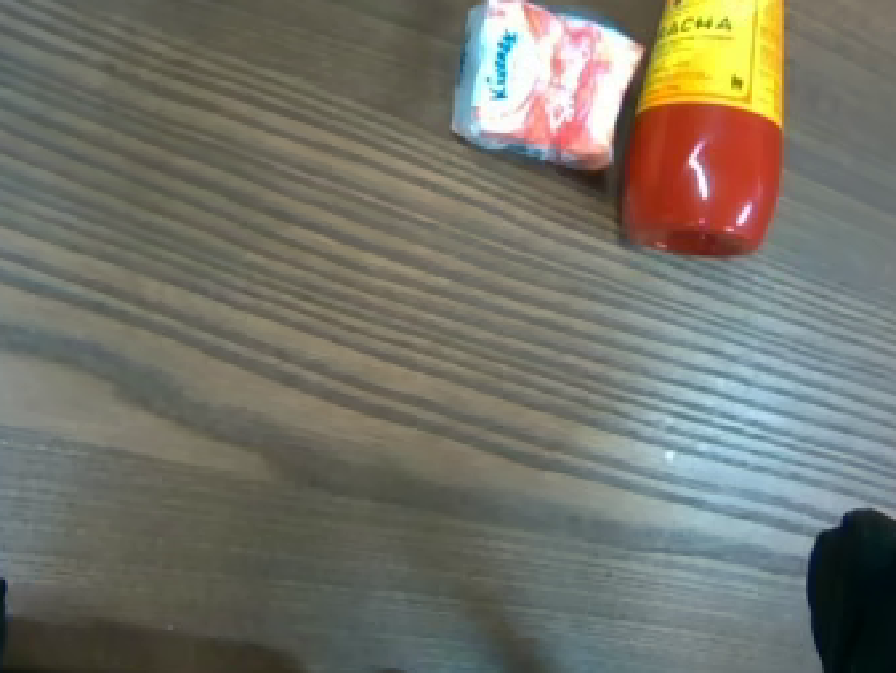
1. Edge to edge, how wide is the package?
From the image, the width of the package is estimated at 6.6 cm.
2. how far away is the package from the camera in this shot
The estimated depth of the package from the camera is 33.5 cm.
3. From the camera, how far is the bottle?
The distance from the camera to the bottle is 33.4 cm.
